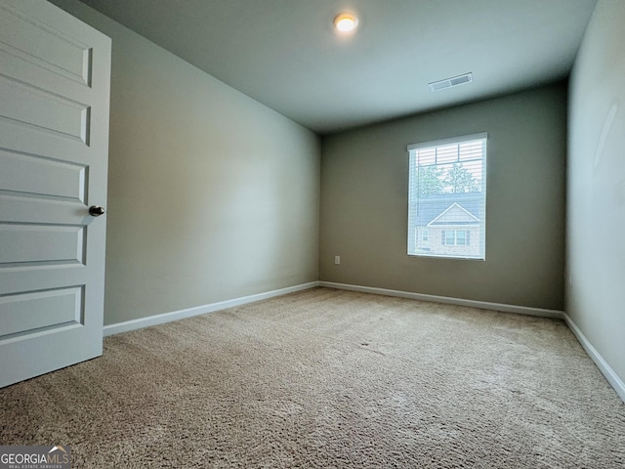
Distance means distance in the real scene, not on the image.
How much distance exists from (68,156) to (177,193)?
99 centimetres

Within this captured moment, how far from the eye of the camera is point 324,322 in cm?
271

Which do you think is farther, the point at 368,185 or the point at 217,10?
the point at 368,185

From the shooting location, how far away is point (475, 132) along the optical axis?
344 centimetres

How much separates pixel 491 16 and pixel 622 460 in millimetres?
2622

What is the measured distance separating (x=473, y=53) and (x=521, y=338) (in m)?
2.43

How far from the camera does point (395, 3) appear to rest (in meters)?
2.03

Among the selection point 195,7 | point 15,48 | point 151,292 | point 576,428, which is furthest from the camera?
point 151,292

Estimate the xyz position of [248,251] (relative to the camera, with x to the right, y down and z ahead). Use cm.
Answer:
(-75, 20, 345)

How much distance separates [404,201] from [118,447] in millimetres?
3638

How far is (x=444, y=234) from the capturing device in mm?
3641

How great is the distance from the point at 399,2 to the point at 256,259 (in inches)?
108

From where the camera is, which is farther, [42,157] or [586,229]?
[586,229]

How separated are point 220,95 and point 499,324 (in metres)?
3.57

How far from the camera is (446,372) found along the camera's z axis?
5.71ft

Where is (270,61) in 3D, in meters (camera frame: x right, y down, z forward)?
(-0.40, -1.61, 2.75)

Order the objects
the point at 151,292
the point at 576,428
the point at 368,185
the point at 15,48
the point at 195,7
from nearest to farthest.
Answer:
the point at 576,428 < the point at 15,48 < the point at 195,7 < the point at 151,292 < the point at 368,185

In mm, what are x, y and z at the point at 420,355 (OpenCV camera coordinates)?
(731, 817, 1998)

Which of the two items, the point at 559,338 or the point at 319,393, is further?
the point at 559,338

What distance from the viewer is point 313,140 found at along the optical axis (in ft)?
15.0

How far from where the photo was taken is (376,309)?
3244 millimetres

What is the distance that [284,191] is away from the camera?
157 inches

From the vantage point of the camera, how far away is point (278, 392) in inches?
58.6
